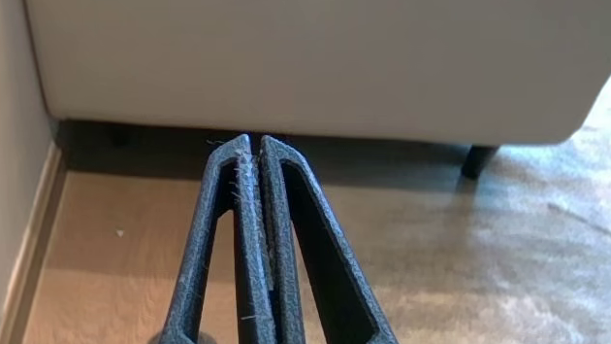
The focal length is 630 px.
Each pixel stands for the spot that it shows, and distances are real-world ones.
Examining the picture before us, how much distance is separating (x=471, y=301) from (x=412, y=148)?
13.12 inches

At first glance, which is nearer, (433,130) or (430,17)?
(430,17)

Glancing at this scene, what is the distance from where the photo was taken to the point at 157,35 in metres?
0.871

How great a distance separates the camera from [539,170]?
1270mm

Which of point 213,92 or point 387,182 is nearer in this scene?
point 213,92

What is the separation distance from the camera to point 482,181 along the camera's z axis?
122.8 cm

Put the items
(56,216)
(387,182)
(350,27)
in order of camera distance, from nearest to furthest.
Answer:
(350,27), (56,216), (387,182)

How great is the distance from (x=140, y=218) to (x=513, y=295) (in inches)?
24.06

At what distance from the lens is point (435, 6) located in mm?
882

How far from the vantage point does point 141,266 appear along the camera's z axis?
3.204 feet

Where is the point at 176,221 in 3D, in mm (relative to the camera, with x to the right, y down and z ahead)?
(-219, 83, 1047)

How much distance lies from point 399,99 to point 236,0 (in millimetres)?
298

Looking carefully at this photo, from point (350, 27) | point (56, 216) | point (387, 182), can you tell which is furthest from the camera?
point (387, 182)

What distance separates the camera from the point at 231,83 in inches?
37.13

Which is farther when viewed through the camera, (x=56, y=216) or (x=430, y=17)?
(x=56, y=216)

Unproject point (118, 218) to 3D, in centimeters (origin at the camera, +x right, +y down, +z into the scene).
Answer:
(-31.4, 7.8, 103.2)

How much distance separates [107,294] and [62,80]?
33.1 centimetres

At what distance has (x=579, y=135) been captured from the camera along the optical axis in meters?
1.363

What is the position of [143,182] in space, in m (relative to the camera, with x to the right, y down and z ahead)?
(-0.288, 0.018, 1.094)

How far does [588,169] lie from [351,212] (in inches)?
19.22

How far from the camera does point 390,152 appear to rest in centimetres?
123.5

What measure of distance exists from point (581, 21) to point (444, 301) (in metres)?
0.440

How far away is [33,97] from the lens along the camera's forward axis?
0.895m
